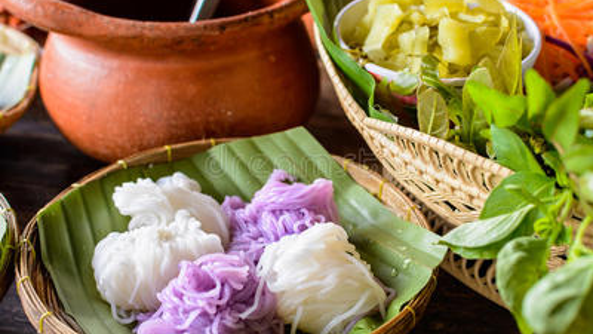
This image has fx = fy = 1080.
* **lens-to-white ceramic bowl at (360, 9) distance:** 68.0 centimeters
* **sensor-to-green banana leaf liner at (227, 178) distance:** 64.8 centimeters
